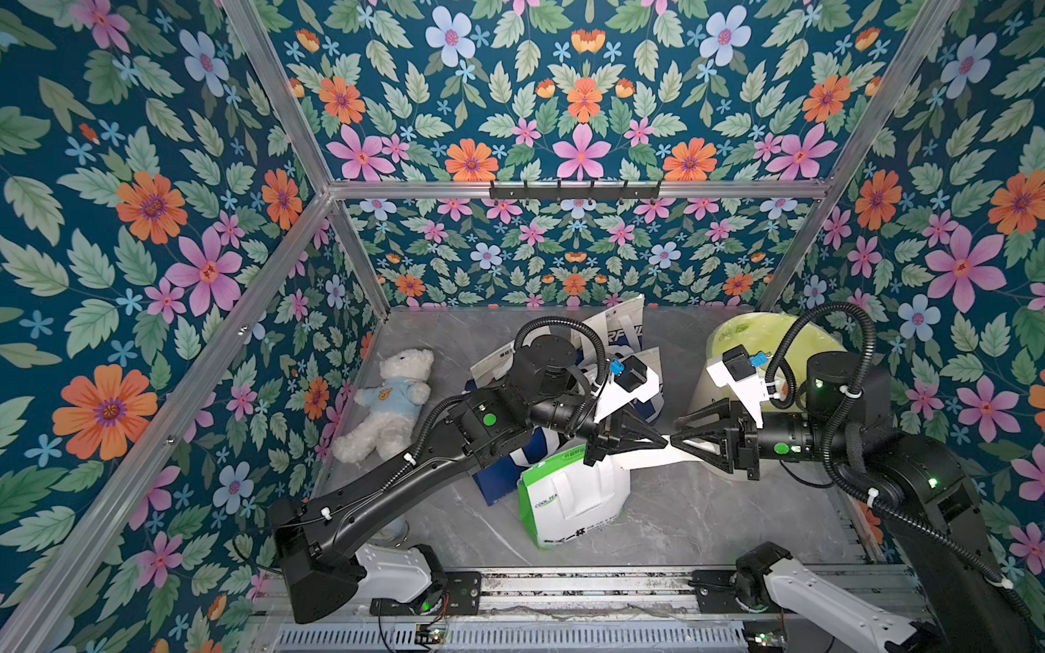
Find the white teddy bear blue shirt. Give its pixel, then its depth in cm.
(384, 425), 91.5 cm
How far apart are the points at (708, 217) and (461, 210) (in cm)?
63.0
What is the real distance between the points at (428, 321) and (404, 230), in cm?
28.4
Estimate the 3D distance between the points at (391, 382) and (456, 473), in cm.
59.0
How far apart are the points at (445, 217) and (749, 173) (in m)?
0.75
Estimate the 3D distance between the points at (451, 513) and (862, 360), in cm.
78.3
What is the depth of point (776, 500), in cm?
86.3
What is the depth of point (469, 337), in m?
1.16
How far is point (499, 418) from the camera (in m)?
0.47
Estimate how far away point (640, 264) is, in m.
1.15
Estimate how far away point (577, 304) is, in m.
1.25
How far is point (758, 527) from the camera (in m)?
0.83
